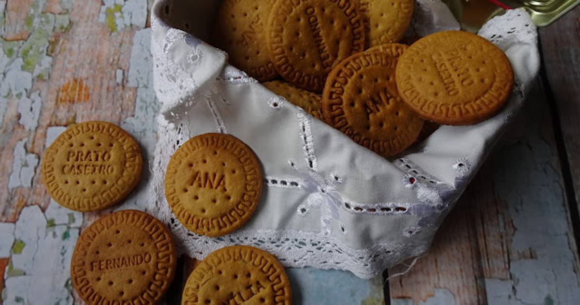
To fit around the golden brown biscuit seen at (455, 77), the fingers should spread 0.065 m.
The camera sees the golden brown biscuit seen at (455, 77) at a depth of 0.453 m.
